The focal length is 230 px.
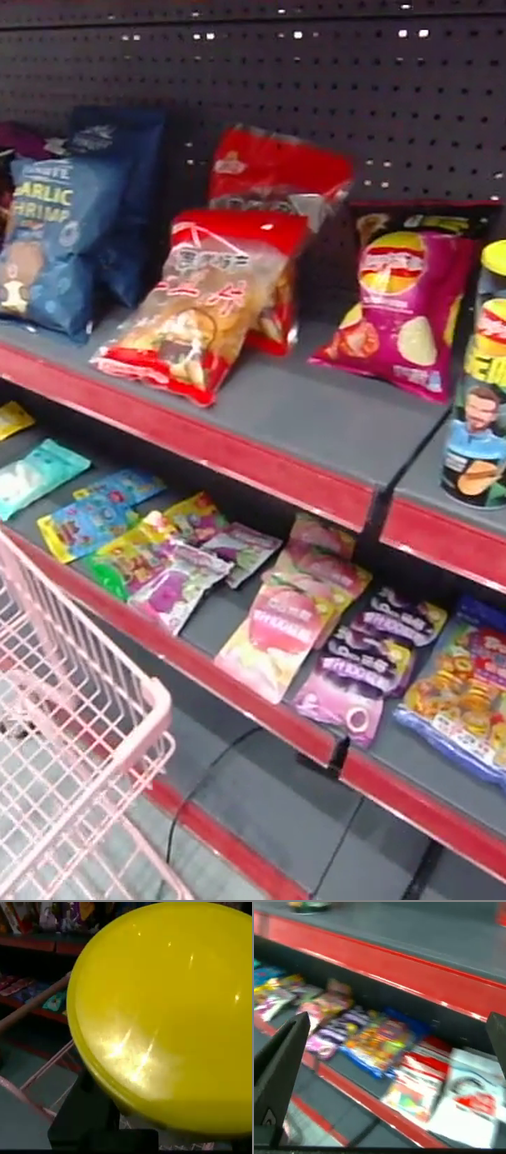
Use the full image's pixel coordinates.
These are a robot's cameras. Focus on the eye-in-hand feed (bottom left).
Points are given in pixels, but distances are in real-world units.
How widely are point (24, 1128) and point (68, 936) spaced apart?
1.124 metres

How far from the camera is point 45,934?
1.074 meters

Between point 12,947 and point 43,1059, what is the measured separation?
35.93 inches

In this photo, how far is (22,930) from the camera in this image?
3.666 feet

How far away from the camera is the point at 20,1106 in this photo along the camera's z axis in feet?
4.954

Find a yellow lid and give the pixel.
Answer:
(199, 1013)

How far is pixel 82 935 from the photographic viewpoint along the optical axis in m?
0.972

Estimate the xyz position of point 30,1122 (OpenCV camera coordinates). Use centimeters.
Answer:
(-57.0, 57.0, 142.1)

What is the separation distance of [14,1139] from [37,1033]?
2.621 ft

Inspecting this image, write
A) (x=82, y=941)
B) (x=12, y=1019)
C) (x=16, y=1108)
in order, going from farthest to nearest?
1. (x=16, y=1108)
2. (x=82, y=941)
3. (x=12, y=1019)

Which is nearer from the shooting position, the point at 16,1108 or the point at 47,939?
the point at 47,939

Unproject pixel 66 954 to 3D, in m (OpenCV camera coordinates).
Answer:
(-0.236, -0.296, 0.945)

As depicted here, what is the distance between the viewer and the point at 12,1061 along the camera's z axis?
186.0cm

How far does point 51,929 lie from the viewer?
1054mm

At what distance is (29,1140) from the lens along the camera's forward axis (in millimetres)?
1347

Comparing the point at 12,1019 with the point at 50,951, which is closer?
the point at 12,1019

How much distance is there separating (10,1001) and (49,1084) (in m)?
0.590

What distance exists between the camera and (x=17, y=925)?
3.672ft
